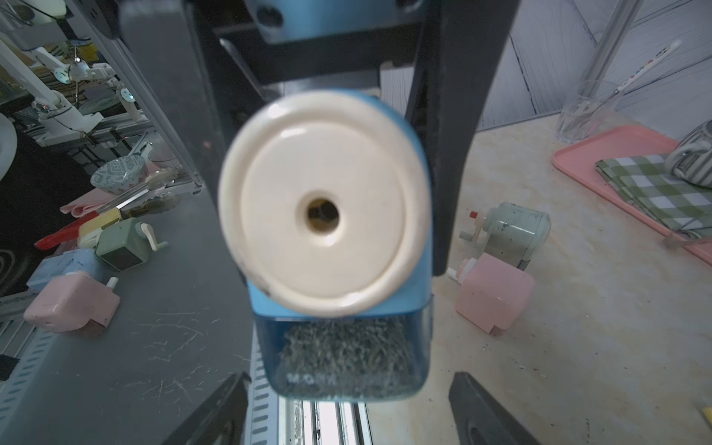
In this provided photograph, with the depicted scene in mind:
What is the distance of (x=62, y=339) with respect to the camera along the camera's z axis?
39.8 cm

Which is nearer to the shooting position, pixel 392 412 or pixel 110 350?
pixel 392 412

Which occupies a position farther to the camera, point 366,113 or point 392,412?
point 392,412

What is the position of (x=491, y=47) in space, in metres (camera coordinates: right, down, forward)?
(0.034, -0.043, 0.060)

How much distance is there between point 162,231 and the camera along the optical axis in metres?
0.518

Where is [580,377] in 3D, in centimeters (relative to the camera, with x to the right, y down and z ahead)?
(25.8, 14.6, 27.9)

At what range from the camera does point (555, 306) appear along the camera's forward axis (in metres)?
0.327

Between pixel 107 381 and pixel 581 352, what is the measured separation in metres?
0.619

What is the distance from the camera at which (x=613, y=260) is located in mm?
353

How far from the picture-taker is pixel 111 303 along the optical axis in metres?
0.407

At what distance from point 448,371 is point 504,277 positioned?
12.3cm

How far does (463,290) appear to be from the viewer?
0.302m

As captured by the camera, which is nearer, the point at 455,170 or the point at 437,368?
the point at 455,170

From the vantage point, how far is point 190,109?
69mm

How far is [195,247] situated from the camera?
0.478m

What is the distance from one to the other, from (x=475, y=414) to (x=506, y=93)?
28.87 inches

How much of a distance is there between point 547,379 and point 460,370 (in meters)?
0.093
